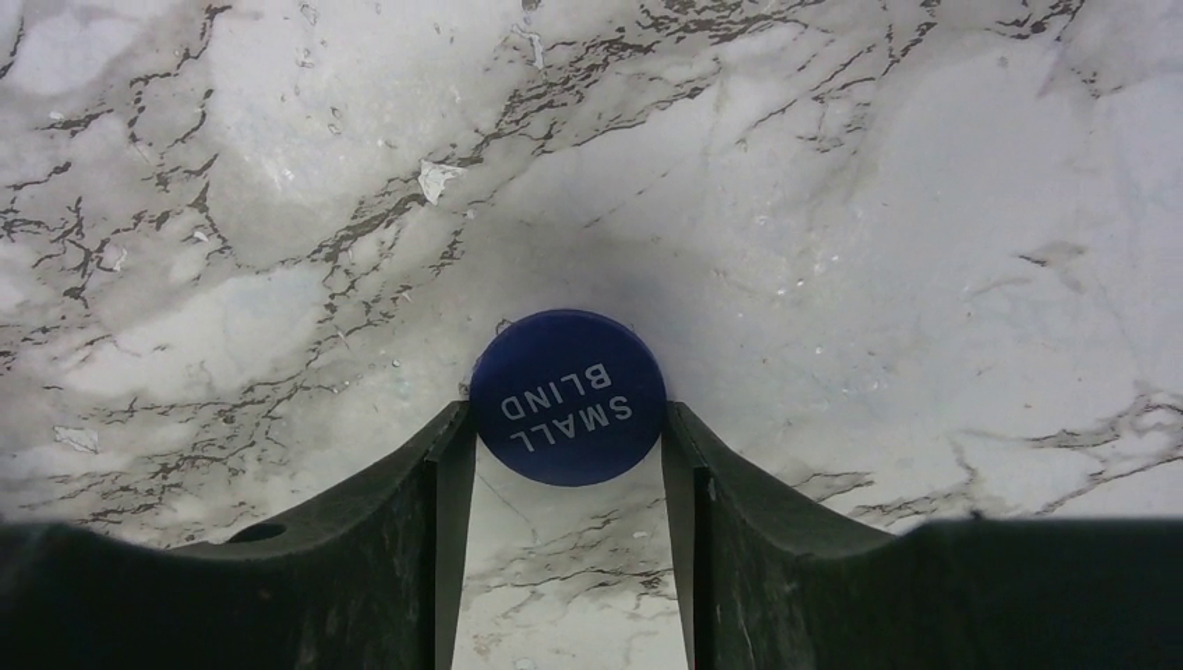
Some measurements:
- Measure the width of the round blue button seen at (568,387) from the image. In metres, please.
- 0.045 m
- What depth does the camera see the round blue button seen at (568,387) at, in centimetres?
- 14.0 cm
